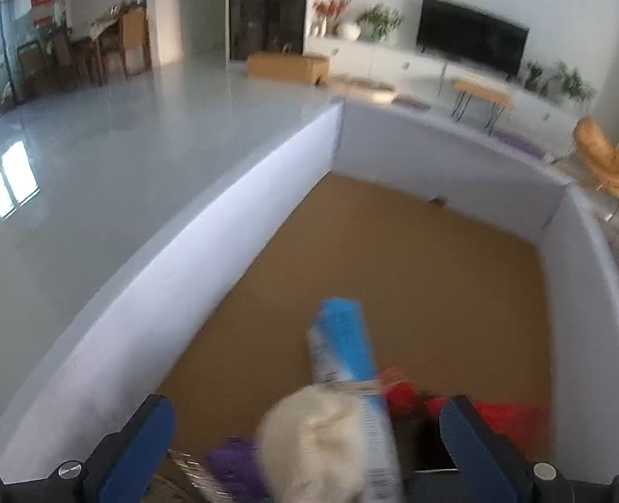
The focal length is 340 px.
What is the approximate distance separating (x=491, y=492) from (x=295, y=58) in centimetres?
301.8

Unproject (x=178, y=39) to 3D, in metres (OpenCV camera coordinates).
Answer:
(-1.489, -2.575, 3.279)

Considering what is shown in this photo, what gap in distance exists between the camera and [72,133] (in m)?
2.07

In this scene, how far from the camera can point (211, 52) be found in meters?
3.33

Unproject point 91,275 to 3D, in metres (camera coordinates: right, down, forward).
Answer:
(-0.805, 0.061, 1.084)

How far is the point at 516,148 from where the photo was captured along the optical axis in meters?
2.14

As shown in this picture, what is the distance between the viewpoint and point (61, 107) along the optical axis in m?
2.51

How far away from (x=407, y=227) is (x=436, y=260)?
0.05m

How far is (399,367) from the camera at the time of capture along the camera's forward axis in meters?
0.23

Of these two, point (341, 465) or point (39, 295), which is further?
point (39, 295)

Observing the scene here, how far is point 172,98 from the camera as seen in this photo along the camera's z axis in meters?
2.46

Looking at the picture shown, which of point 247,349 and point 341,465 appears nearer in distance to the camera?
point 341,465

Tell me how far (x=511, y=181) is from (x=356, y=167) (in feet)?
0.63

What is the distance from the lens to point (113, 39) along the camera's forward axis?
2849 millimetres

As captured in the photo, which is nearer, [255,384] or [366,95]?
[255,384]

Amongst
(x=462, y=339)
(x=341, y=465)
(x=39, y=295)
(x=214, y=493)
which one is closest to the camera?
(x=341, y=465)

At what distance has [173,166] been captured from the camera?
164.9cm

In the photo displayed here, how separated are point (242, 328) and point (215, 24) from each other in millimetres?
3968

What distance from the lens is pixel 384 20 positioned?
2.48 meters

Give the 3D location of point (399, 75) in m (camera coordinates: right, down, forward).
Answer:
(0.771, -1.567, 2.644)

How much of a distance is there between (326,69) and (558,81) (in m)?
2.07

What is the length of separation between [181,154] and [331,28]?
6.611 ft

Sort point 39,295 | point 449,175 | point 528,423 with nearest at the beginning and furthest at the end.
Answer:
point 528,423 → point 449,175 → point 39,295
